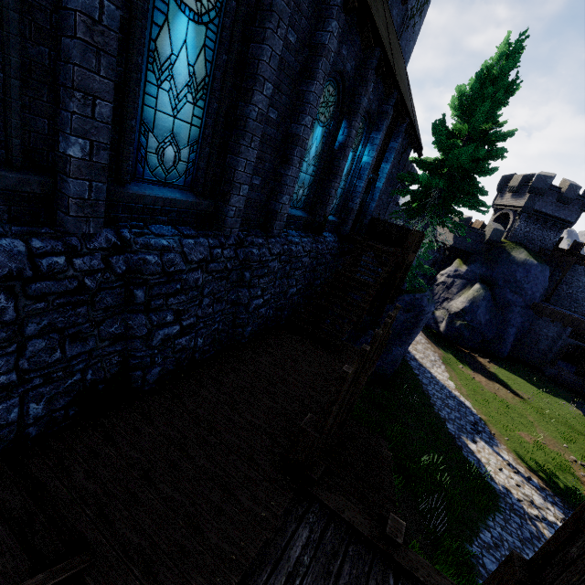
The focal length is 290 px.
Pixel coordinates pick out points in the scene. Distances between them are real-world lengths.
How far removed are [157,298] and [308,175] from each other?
20.9 ft

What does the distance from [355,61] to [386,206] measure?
1141 cm

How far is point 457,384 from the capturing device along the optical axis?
2102cm

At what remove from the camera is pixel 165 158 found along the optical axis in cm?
509

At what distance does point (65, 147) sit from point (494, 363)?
105 ft

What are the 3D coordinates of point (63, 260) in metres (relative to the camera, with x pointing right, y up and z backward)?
(-3.03, 0.43, -3.88)

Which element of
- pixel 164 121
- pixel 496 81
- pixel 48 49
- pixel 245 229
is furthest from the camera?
pixel 496 81

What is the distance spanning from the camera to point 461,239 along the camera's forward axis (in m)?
32.8

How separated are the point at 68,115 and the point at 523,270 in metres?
36.2

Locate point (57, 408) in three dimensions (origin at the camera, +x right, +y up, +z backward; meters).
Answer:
(-3.47, -1.71, -4.32)

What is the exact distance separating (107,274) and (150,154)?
210 cm

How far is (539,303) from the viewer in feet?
93.0

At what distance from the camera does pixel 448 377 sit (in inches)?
846

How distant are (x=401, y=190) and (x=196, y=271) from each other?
567 inches

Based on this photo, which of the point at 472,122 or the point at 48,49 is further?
the point at 472,122

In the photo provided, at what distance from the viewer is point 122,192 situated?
4461 millimetres

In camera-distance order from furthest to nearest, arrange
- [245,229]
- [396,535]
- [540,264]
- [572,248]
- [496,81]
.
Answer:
[572,248]
[540,264]
[496,81]
[245,229]
[396,535]

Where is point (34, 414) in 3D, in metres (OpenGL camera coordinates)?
(-3.56, -1.68, -4.03)

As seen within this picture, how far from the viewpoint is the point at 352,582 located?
3.81m

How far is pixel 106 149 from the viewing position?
12.5ft

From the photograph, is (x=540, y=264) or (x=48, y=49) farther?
(x=540, y=264)

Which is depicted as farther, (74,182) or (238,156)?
(238,156)

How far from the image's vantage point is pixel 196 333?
651 centimetres
